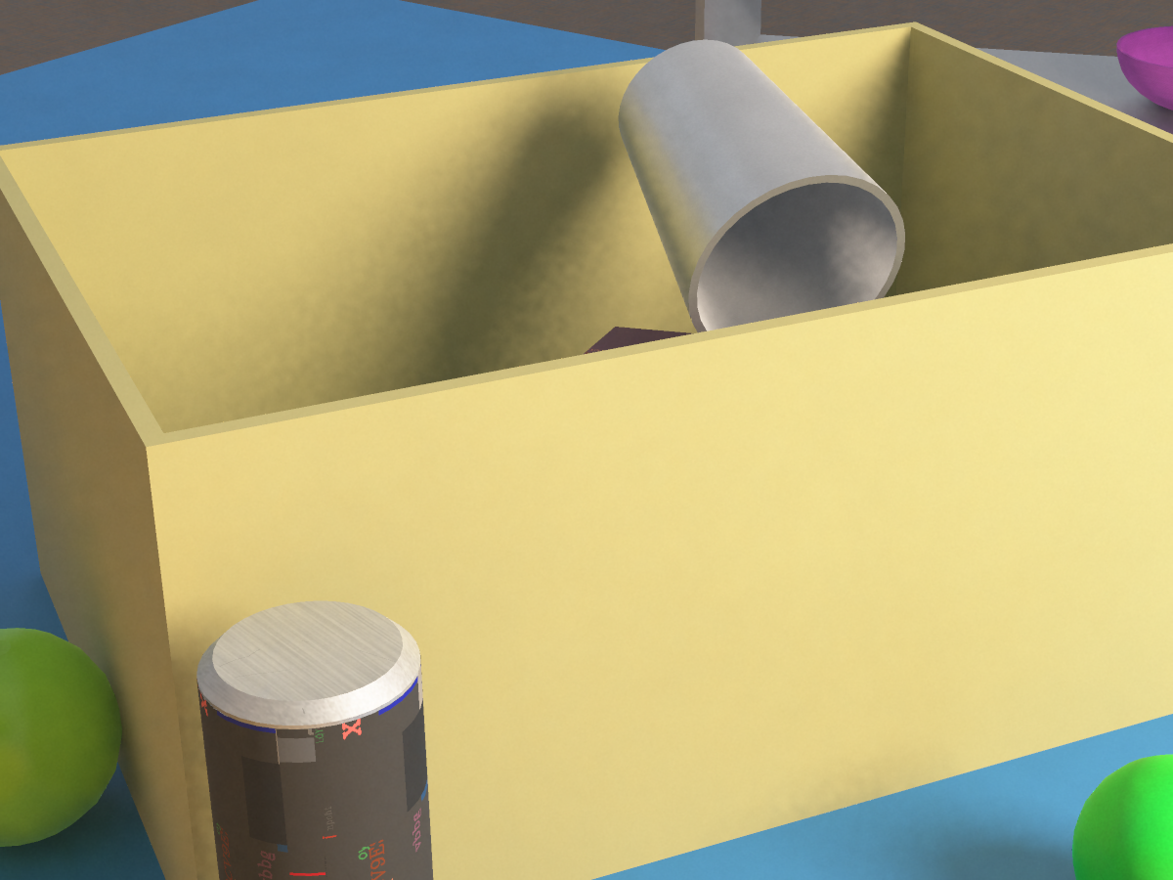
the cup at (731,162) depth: 69 cm
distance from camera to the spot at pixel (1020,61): 210 cm
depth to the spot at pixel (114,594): 62 cm
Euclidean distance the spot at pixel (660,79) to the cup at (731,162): 7 cm
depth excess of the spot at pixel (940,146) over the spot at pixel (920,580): 22 cm
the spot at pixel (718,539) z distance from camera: 60 cm
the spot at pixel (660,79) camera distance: 74 cm
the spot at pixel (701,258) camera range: 68 cm
